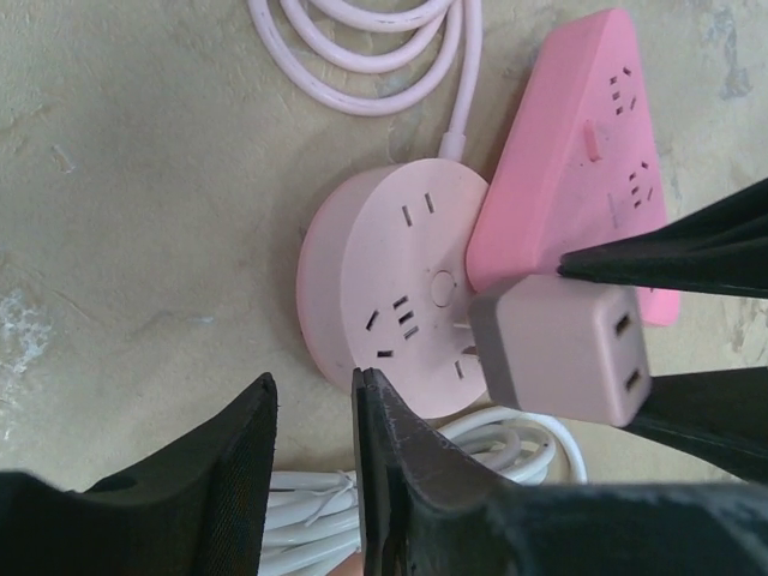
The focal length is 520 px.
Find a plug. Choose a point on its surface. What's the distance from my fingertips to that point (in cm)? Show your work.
Where the fingertips would meet: at (322, 377), depth ≈ 14.8 cm
Plug: at (556, 324), depth ≈ 14.5 cm
Forward = object depth - fingertip depth = 14.5 - 14.8 = -0.3 cm
Right of the fingertips ≈ 6.6 cm
Down from the fingertips ≈ -1.5 cm
Total distance = sqrt(forward^2 + right^2 + down^2) = sqrt((-0.3)^2 + 6.6^2 + (-1.5)^2) = 6.8 cm
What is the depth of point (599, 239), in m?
0.21
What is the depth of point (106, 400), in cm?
18.9
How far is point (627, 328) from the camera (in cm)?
14.5
